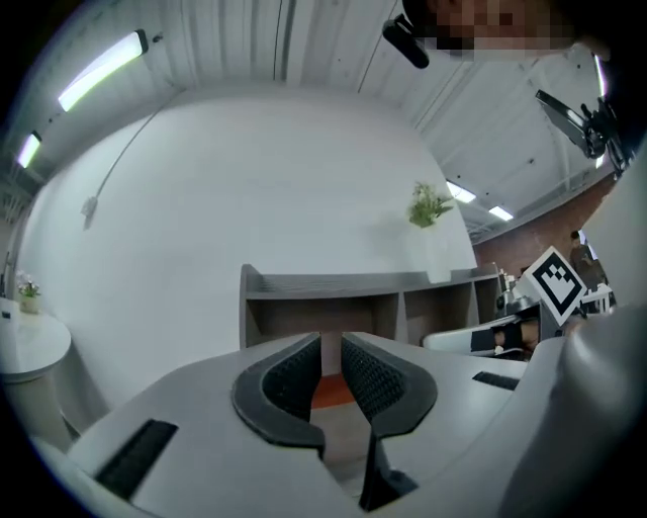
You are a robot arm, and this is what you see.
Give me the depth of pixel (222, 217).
About 40 cm

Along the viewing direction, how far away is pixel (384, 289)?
About 30 cm

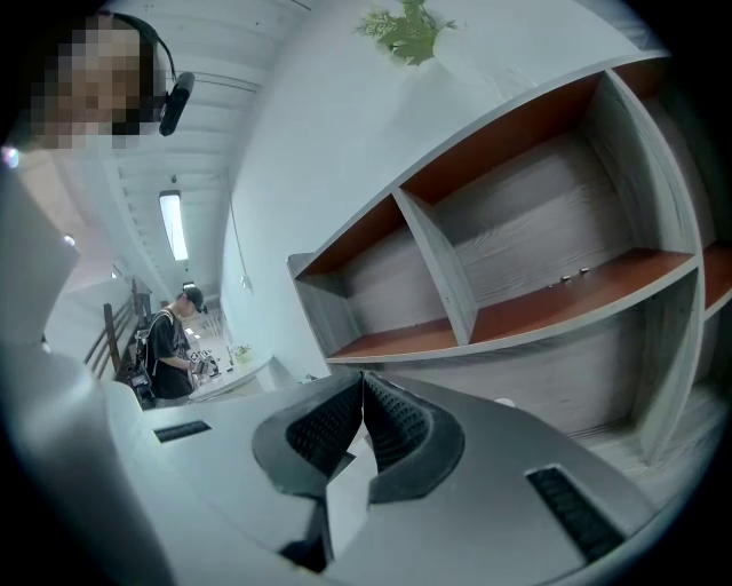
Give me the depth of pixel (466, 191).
About 24 cm

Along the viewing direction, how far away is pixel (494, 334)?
About 17 cm

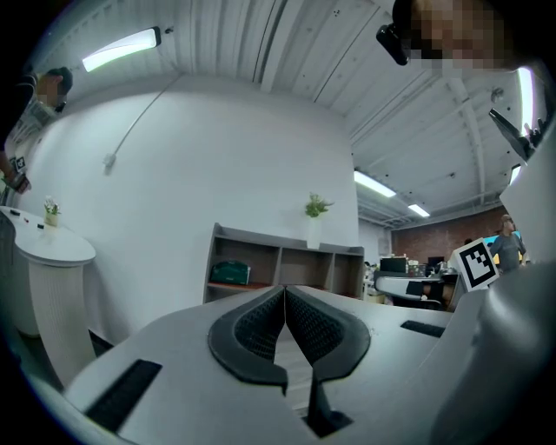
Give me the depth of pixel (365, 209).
About 351 cm

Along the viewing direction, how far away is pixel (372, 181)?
About 179 cm

